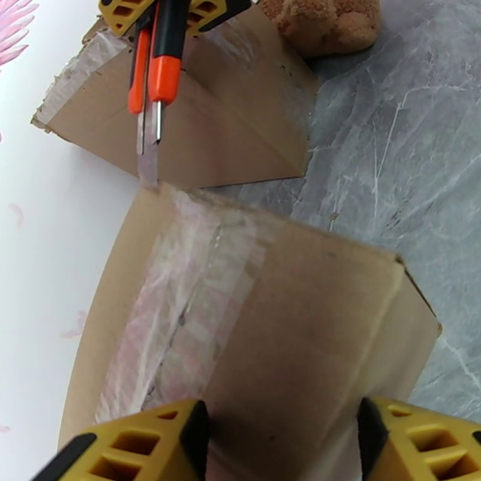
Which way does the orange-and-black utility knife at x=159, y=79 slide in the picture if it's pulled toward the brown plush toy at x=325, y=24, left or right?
right
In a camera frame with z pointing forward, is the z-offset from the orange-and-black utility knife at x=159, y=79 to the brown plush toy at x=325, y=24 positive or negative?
positive
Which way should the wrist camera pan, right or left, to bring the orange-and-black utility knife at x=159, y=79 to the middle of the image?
left
